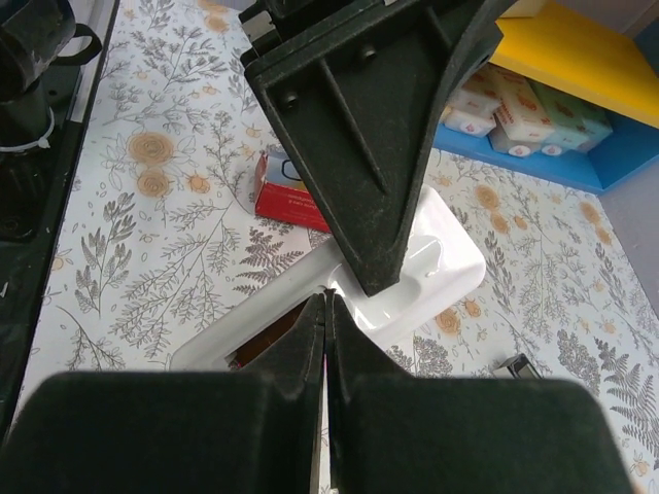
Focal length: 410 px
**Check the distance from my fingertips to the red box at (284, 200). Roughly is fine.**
roughly 23 centimetres

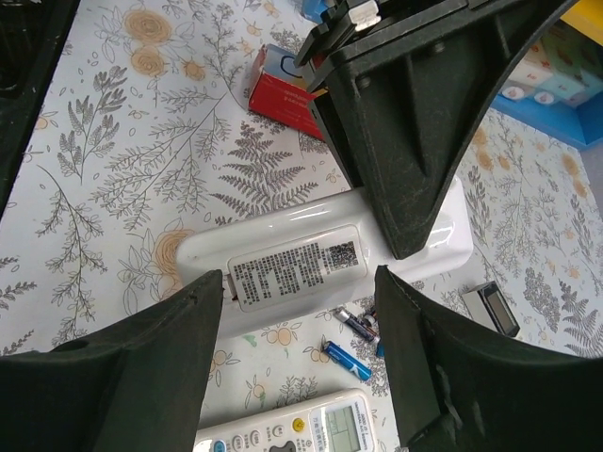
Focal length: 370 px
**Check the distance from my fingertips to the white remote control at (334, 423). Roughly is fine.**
roughly 16 centimetres

